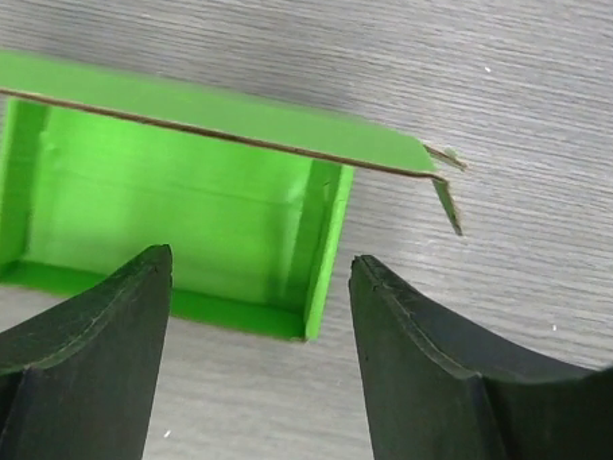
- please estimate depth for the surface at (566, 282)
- The camera sees the surface at (566, 282) at a depth of 22.9 cm.
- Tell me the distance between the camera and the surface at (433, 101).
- From the viewpoint of this photo, the surface at (433, 101) is 21.5 cm away.
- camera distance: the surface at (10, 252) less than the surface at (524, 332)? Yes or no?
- Yes.
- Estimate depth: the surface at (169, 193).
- Looking through the camera, the surface at (169, 193) is about 20.9 cm away.
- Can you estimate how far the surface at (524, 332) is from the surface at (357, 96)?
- The distance of the surface at (357, 96) from the surface at (524, 332) is about 12.1 cm.
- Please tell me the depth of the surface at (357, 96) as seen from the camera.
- Seen from the camera, the surface at (357, 96) lies at a depth of 21.2 cm.
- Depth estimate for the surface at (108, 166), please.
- Seen from the camera, the surface at (108, 166) lies at a depth of 20.5 cm.
